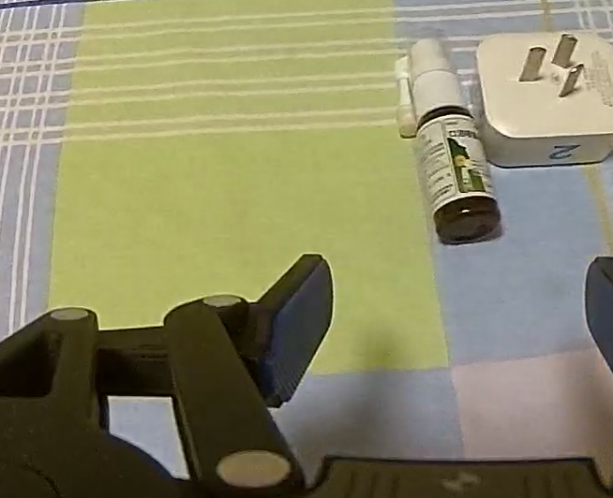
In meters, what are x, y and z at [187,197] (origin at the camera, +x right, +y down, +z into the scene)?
(-0.047, -0.019, 0.271)

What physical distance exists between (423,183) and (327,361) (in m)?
0.074

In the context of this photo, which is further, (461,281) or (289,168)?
(289,168)

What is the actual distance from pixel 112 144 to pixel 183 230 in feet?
0.164

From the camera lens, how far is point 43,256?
0.266 meters

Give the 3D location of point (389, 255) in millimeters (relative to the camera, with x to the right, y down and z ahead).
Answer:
(30, 2, 258)

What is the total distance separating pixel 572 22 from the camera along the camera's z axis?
0.288 m

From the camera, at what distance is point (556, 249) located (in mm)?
253

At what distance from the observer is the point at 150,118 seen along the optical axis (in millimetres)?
284

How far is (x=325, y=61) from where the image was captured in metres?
0.288

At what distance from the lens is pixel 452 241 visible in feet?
0.841

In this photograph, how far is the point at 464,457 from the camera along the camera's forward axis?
0.754 ft

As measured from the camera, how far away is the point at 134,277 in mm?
262

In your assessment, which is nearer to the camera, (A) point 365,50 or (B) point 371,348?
(B) point 371,348

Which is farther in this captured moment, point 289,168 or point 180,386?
point 289,168

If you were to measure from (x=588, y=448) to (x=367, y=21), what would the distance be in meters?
0.199

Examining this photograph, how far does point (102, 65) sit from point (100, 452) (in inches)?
10.01

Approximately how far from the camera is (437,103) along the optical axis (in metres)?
0.257

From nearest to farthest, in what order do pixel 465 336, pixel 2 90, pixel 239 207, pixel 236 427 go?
pixel 236 427
pixel 465 336
pixel 239 207
pixel 2 90

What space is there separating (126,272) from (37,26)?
5.17 inches

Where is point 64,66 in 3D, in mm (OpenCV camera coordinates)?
(-112, -75, 295)

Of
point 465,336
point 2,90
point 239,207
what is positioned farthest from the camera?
point 2,90

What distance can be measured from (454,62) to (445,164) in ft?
0.172
